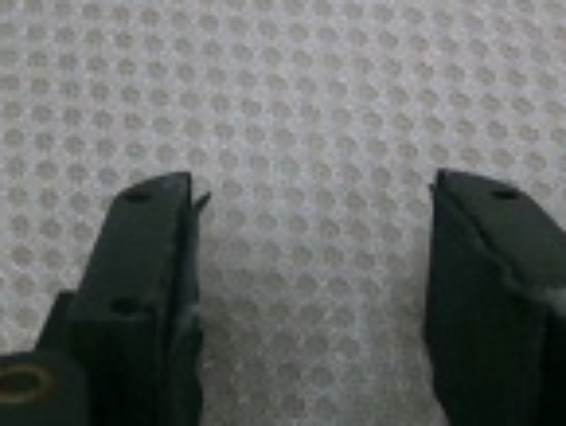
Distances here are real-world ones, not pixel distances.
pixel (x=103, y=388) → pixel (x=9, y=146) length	6.9 cm
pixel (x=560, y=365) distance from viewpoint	7.2 cm
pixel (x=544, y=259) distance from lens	7.9 cm
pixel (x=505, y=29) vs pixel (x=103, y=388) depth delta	6.7 cm
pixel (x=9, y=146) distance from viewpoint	13.3 cm
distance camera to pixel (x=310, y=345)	13.1 cm
